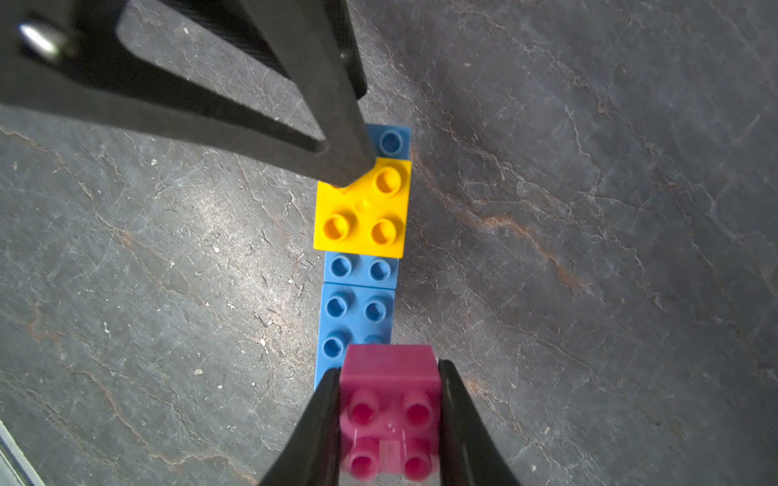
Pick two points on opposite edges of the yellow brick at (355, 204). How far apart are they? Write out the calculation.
Real span ≈ 3.2 cm
Edges: (316, 201), (407, 209)
Apparent span = √((407 - 316)² + (209 - 201)²) = 91 px
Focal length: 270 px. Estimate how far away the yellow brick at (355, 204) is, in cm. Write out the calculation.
Depth = focal length × real span / apparent span = 270 × 3.2 / 91 = 9.5 cm
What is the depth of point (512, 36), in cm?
17.8
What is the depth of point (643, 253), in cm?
18.8
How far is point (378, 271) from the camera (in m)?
0.110
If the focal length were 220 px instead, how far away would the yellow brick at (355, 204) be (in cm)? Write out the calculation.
Depth = focal length × real span / apparent span = 220 × 3.2 / 91 = 7.7 cm
